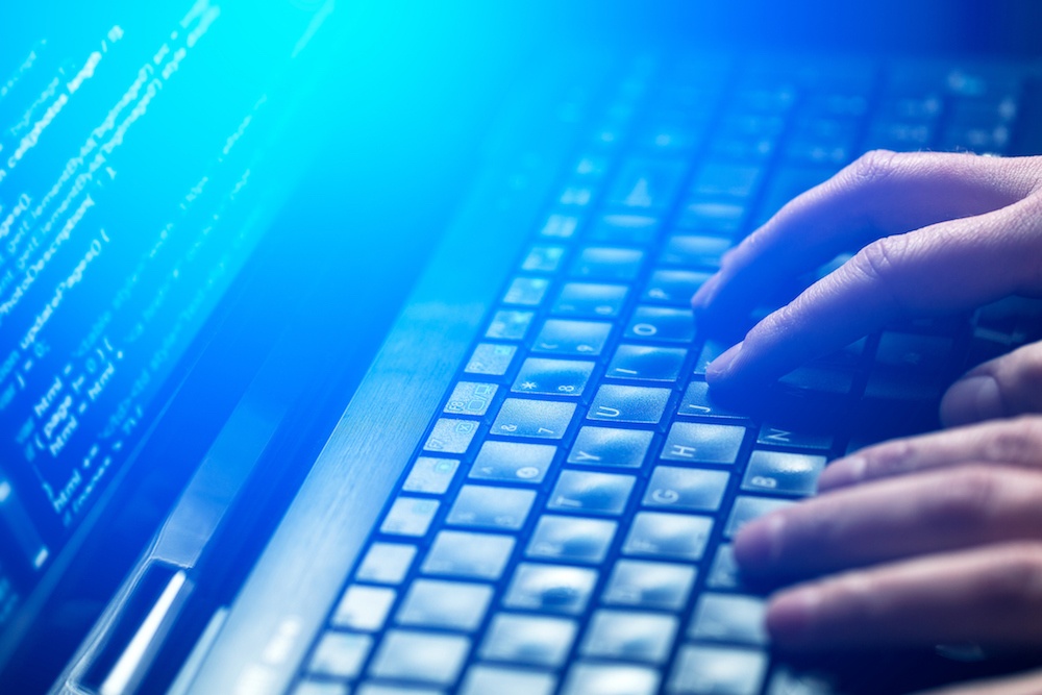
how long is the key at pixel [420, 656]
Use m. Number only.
0.015
